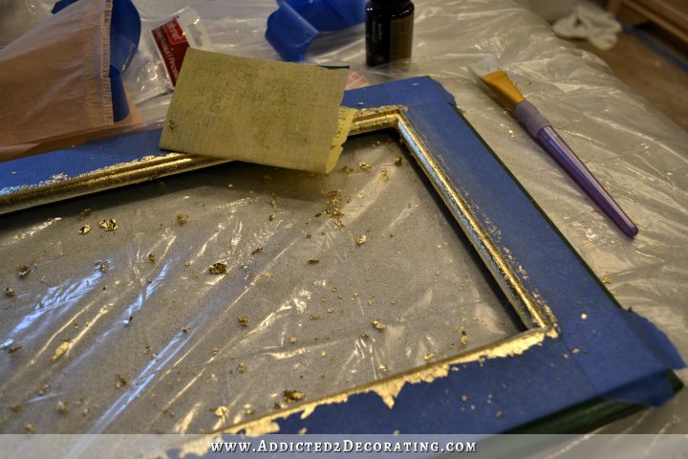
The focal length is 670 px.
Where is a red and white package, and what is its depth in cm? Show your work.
Position in the image: (163, 54)
Endpoints: (131, 98), (196, 11)
Apparent span = √((196 - 131)² + (98 - 11)²) = 109 px
True span ≈ 8.6 cm
Depth = focal length × true span / apparent span = 670 × 8.6 / 109 = 52.9 cm
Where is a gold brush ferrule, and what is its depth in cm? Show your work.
Position in the image: (503, 88)
Endpoints: (487, 74), (518, 103)
Apparent span = √((518 - 487)² + (103 - 74)²) = 42 px
True span ≈ 3.2 cm
Depth = focal length × true span / apparent span = 670 × 3.2 / 42 = 51.0 cm
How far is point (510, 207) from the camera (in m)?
0.41
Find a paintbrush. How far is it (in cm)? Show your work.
Position in the image: (550, 140)
Endpoints: (478, 61), (634, 233)
Apparent span = √((634 - 478)² + (233 - 61)²) = 232 px
True span ≈ 16.1 cm
Depth = focal length × true span / apparent span = 670 × 16.1 / 232 = 46.5 cm
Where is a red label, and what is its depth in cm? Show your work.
Position in the image: (171, 47)
Endpoints: (168, 21), (176, 85)
Apparent span = √((176 - 168)² + (85 - 21)²) = 64 px
True span ≈ 5.2 cm
Depth = focal length × true span / apparent span = 670 × 5.2 / 64 = 54.4 cm
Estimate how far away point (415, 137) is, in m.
0.45
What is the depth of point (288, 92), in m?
0.46
